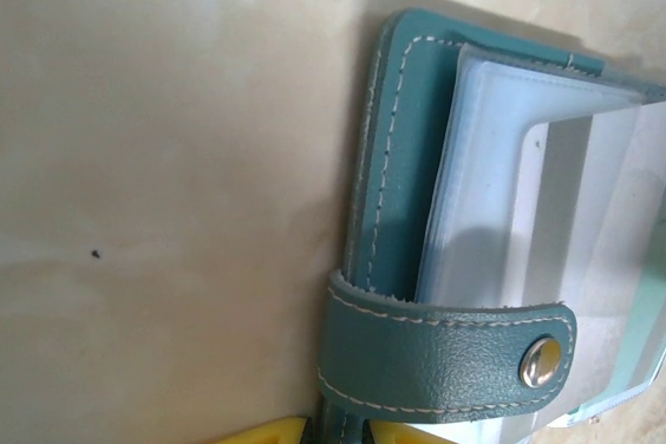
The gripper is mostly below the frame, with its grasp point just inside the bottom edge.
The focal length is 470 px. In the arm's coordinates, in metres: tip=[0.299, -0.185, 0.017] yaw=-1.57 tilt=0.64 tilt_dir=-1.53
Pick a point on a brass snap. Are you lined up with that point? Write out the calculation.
Brass snap: pixel (540, 361)
Where the gripper would land if it went straight down: (338, 440)
Error right in the image ≈ 0.024 m
Error up in the image ≈ 0.023 m
Image right, in the arm's axes = (cos(yaw), sin(yaw)) = (cos(-1.57), sin(-1.57)) = (0.001, -1.000)
Image up, in the arm's axes = (-sin(yaw), cos(yaw)) = (1.000, 0.001)
Move = error right × image right + error up × image up = 0.024 × (0.001, -1.000) + 0.023 × (1.000, 0.001) = (0.023, -0.024) m
Goal = tip + move = (0.299, -0.185) + (0.023, -0.024) = (0.322, -0.209) m
Distance to move = √(0.023² + (-0.024)²) = 0.033 m
Lined up (within 0.02 m)? 0.033 ≥ 0.02, so no
